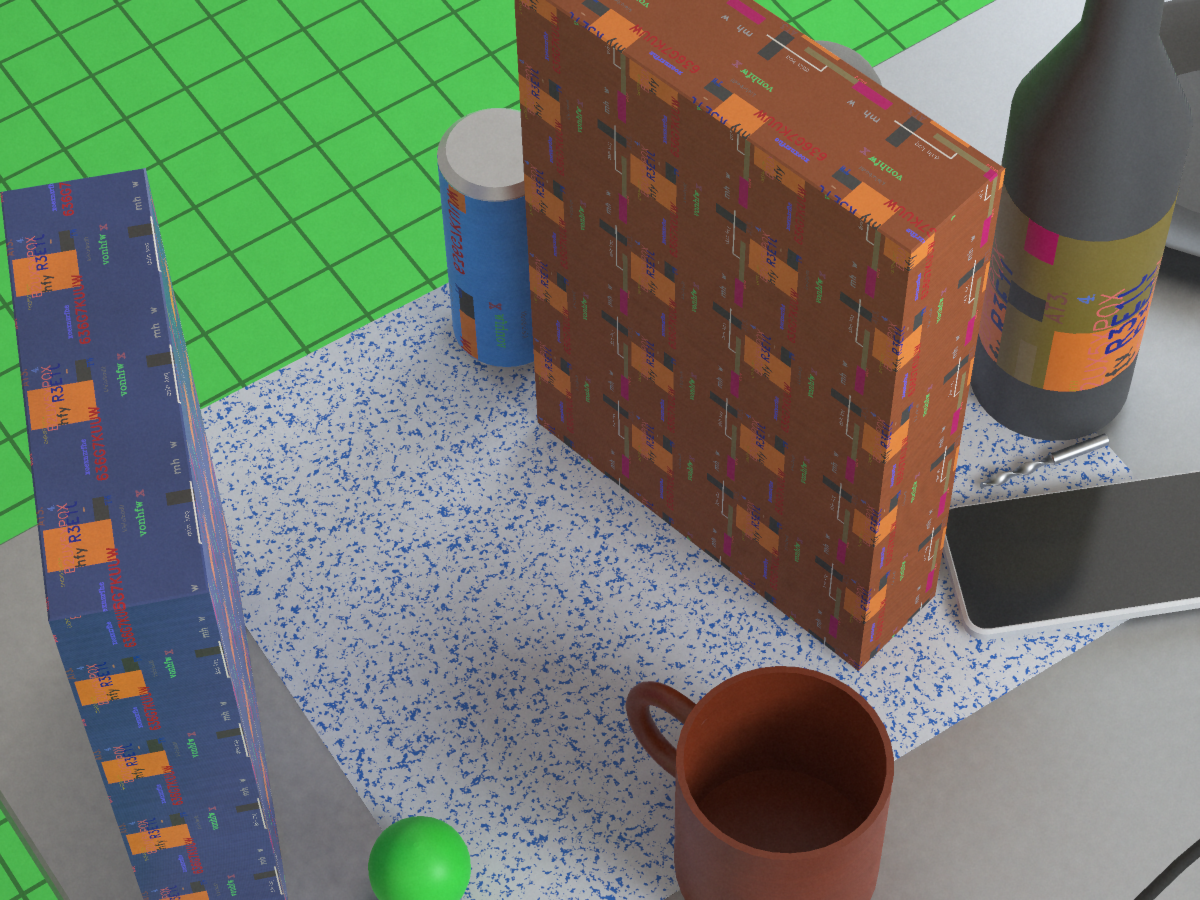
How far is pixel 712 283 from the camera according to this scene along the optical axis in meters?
1.129

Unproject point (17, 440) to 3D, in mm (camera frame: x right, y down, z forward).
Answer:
(-425, -7, 2081)

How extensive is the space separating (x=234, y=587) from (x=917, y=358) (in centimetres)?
32.6

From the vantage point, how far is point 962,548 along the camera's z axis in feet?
4.220

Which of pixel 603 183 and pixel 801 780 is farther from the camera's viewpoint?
pixel 801 780

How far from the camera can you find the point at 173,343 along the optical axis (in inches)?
40.59

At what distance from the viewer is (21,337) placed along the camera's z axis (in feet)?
3.344

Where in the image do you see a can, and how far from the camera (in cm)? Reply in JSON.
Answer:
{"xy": [487, 236], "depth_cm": 126.8}

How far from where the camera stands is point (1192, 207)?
1.400 meters

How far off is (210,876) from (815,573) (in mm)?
290

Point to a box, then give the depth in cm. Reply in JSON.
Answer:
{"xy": [754, 295], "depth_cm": 111.1}

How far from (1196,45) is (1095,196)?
0.306 metres

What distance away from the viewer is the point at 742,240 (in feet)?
3.578

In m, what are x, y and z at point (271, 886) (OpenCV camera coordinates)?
(-0.132, 0.176, 1.148)

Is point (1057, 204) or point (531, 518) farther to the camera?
point (531, 518)

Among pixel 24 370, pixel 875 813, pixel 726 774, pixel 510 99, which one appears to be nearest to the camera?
pixel 24 370

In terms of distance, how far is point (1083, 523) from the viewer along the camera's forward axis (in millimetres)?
1293

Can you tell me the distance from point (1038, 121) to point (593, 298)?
0.657ft

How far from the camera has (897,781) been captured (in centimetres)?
123.1
